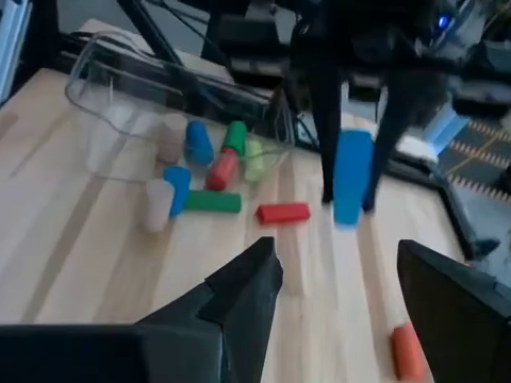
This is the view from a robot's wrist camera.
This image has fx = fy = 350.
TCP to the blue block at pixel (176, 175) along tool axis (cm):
27.5
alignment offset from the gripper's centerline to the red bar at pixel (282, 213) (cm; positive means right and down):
(-4.6, 13.9)
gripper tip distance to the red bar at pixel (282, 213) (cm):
37.7
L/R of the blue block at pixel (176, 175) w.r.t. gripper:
left
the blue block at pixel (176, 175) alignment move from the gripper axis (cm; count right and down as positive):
(-15.9, 6.1)
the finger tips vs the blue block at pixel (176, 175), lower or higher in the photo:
lower
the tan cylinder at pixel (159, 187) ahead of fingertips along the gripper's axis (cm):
25.2
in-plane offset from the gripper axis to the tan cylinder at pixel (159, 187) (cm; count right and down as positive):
(-17.0, 6.8)
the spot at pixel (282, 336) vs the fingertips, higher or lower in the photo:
lower
